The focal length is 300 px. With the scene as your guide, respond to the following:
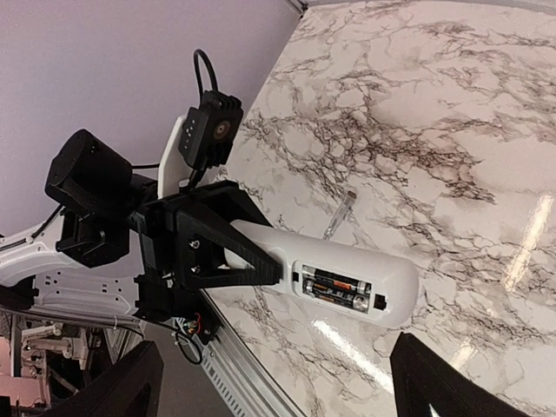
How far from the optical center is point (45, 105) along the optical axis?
468 mm

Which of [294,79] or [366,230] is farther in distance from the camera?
[294,79]

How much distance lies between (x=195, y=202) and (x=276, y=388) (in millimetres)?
366

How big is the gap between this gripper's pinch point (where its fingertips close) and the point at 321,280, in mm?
85

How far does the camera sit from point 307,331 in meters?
0.415

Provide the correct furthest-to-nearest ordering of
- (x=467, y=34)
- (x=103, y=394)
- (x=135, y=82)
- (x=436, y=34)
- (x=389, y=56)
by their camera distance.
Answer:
(x=135, y=82) → (x=389, y=56) → (x=436, y=34) → (x=467, y=34) → (x=103, y=394)

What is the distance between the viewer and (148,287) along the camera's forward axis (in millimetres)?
518

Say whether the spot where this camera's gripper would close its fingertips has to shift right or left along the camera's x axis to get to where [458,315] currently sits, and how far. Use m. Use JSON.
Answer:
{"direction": "right", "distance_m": 0.211}

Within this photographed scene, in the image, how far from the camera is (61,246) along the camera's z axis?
10.72 inches

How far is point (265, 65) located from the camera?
72.7 cm

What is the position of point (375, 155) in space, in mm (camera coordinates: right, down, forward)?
(153, -73, 417)

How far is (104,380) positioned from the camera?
0.207ft

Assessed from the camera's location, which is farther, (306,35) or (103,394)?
(306,35)

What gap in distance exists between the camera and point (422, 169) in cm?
36.0

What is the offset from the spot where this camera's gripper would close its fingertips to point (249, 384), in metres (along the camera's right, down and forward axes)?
(-0.039, 0.257, 0.363)

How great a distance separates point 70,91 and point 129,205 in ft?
1.437

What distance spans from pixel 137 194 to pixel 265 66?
23.58 inches

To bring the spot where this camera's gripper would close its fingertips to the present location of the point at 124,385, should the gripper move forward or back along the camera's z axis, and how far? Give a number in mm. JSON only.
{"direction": "back", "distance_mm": 28}

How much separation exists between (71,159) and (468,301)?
421 millimetres

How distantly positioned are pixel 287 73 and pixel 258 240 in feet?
1.725

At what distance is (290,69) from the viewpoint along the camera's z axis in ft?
2.016

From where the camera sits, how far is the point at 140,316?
0.511 metres

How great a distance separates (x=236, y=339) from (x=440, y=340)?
1.159 feet

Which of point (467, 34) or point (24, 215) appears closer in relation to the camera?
point (467, 34)

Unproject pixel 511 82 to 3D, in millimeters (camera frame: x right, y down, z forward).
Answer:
(320, -164, 286)

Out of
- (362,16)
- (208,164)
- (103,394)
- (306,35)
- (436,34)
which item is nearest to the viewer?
(103,394)

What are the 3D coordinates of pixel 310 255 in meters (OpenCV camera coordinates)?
(0.024, 0.030, 0.177)
